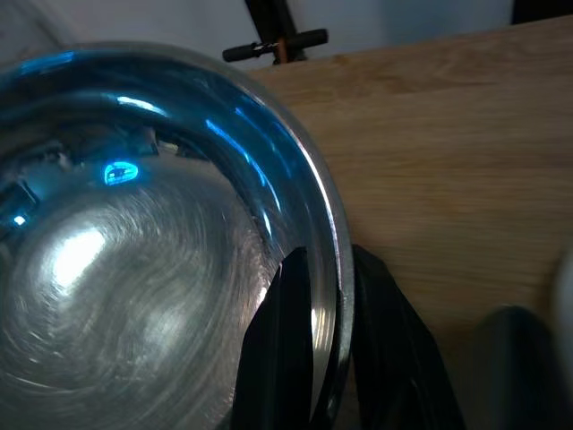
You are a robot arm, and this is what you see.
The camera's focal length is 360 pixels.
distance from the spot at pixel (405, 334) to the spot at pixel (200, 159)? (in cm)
10.0 centimeters
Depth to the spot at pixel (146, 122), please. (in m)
0.141 meters
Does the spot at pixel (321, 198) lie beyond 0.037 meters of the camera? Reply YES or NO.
YES
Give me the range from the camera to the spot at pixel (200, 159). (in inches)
5.5 inches
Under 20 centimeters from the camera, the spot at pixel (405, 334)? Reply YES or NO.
YES
